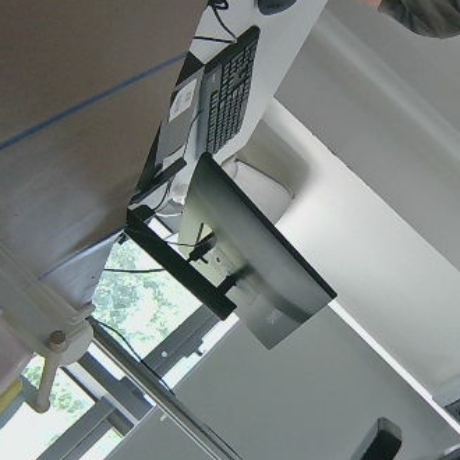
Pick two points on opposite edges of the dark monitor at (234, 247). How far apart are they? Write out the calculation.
Actual size ≈ 30.9 cm
Opposite edges: (187, 195), (302, 322)
Size in the image = √((302 − 187)² + (322 − 195)²) = 171 px
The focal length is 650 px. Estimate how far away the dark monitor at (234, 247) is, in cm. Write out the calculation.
Distance = focal length × actual size / size in the image = 650 × 30.9 / 171 = 117.5 cm
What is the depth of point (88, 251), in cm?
105.4
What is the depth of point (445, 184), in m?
2.537
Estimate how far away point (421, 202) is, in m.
2.459
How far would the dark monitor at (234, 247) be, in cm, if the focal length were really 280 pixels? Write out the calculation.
Distance = focal length × actual size / size in the image = 280 × 30.9 / 171 = 50.6 cm
